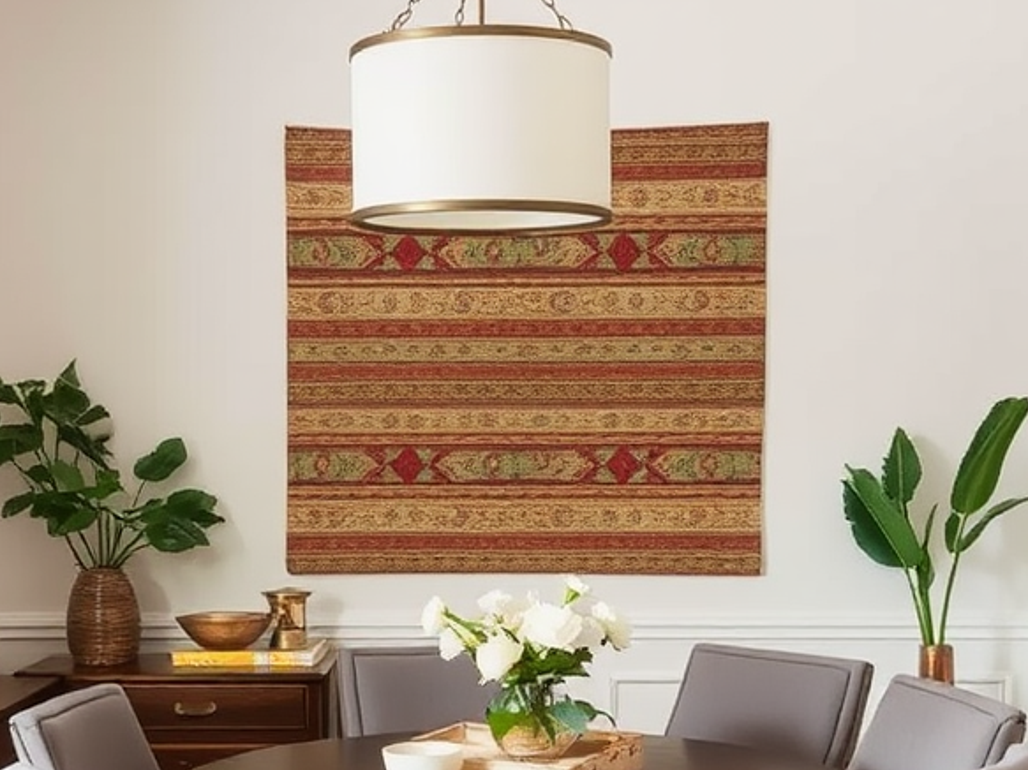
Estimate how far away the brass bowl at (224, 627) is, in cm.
473.8
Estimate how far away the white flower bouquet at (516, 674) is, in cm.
307.8
